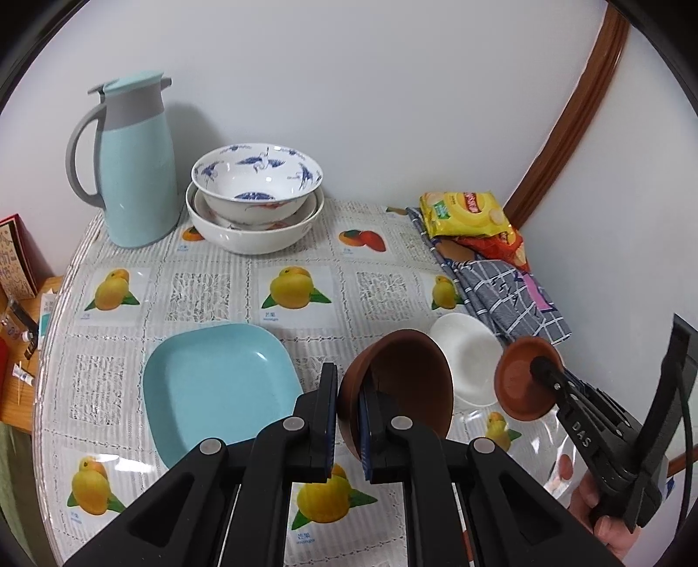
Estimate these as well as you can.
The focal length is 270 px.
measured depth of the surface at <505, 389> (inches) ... 8
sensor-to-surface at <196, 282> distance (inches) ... 12
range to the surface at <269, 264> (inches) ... 14
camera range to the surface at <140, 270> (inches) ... 11
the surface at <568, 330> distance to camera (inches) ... 16
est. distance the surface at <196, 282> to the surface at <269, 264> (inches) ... 4
